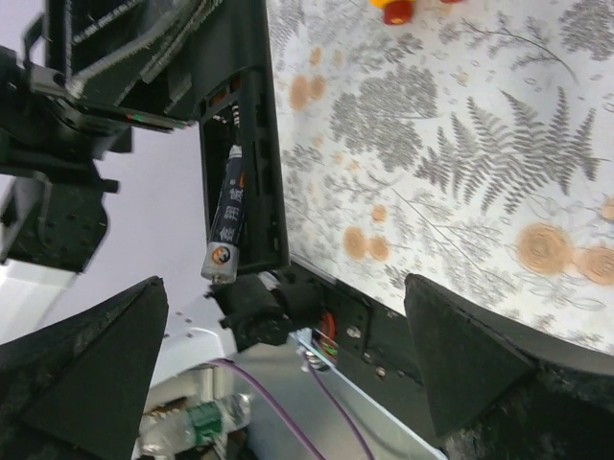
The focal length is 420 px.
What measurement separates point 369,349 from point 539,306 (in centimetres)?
21.1

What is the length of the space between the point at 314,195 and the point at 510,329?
0.470 m

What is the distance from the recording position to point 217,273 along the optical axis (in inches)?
4.76

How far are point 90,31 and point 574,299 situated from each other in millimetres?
350

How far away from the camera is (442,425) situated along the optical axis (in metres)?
0.115

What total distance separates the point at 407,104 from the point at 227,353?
32.8cm

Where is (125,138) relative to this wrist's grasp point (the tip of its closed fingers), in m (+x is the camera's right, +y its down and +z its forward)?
(-0.126, -0.087, 0.149)

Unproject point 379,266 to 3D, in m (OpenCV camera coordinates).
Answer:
(0.081, 0.042, 0.473)

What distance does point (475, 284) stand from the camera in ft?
1.238

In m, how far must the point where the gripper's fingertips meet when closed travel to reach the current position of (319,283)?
0.411

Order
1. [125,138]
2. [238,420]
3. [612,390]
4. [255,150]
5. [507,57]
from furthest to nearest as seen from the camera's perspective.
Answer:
[238,420] > [507,57] > [125,138] > [255,150] > [612,390]

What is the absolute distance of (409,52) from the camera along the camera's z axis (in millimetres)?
409

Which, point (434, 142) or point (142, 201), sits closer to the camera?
point (434, 142)

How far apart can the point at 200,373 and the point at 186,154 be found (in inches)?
22.50

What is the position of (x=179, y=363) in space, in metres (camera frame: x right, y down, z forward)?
(-0.137, 0.144, 0.438)

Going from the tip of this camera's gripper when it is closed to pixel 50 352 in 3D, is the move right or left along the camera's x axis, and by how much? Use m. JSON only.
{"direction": "left", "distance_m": 0.042}

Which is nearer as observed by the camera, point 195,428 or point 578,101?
point 578,101

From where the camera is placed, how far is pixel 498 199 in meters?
0.353

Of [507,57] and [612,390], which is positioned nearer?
[612,390]

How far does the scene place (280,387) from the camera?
2.219 feet

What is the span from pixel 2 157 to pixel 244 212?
0.215m

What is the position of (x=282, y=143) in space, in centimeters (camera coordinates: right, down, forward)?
(-3.6, -12.6, 60.6)

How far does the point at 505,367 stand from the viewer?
83 mm

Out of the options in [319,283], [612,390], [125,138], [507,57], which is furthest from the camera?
[319,283]

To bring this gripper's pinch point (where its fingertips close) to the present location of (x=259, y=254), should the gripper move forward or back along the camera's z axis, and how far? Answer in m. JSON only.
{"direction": "back", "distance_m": 0.029}

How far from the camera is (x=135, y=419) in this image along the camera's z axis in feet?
0.382

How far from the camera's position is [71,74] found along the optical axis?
6.77 inches
